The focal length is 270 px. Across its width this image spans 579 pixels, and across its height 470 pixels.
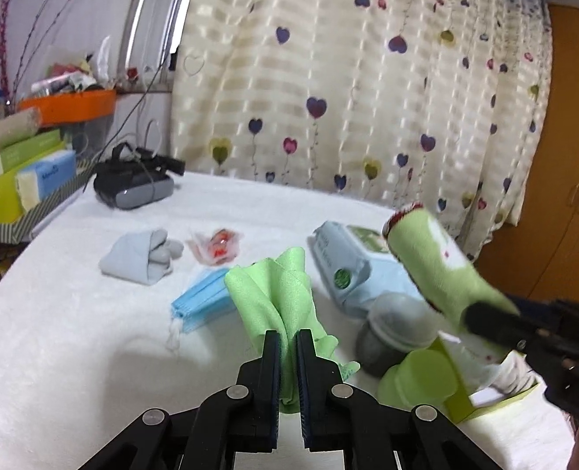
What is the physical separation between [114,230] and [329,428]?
1.286ft

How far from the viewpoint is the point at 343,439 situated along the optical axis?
0.059 m

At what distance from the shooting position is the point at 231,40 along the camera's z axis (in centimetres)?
53.0

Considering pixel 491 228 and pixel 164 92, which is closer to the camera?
pixel 164 92

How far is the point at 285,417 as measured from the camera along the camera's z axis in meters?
0.175

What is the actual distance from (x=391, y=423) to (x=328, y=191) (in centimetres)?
79.4

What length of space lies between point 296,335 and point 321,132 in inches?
29.52

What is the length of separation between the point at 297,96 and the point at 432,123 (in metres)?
0.488

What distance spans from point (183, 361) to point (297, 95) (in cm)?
72.2

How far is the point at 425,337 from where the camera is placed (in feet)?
0.675

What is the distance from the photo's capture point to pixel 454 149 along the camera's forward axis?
831 millimetres

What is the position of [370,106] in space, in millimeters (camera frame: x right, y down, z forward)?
(243, -393, 732)

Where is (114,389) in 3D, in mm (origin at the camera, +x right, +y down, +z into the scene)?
(-139, 117, 155)

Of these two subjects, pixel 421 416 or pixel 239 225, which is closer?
pixel 421 416

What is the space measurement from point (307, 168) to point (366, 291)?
0.623 metres

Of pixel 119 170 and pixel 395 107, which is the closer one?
pixel 119 170

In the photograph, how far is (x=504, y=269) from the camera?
2.886ft

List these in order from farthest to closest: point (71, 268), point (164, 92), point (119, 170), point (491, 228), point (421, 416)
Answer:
point (491, 228)
point (164, 92)
point (119, 170)
point (71, 268)
point (421, 416)

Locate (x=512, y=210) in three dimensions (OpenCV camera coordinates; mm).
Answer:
(935, -137, 855)

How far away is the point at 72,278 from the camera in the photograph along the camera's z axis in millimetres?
239

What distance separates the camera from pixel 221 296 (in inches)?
9.52

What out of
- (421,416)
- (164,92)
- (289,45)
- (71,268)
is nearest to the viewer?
(421,416)

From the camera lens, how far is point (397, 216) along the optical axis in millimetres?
151
